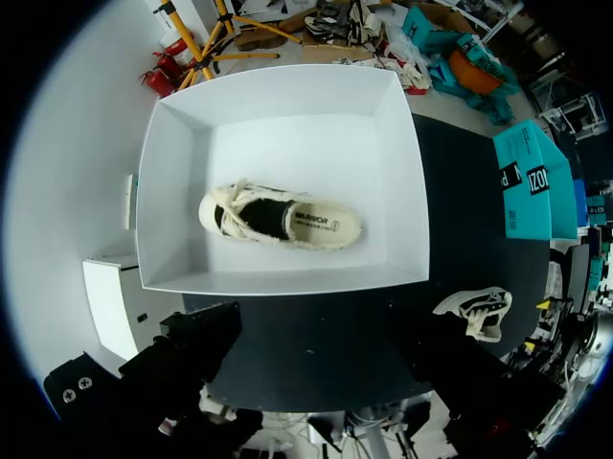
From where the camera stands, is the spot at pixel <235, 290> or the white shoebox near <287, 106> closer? It's the spot at pixel <235, 290>.
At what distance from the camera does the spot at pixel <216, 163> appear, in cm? The depth is 33.8 cm.
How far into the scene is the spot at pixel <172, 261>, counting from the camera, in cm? I'd estimate 28.3 cm.
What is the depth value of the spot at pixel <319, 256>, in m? I'd say 0.342 m.
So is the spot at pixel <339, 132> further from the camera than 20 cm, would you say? Yes.
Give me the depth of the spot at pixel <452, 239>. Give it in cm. Depth: 34.8 cm.
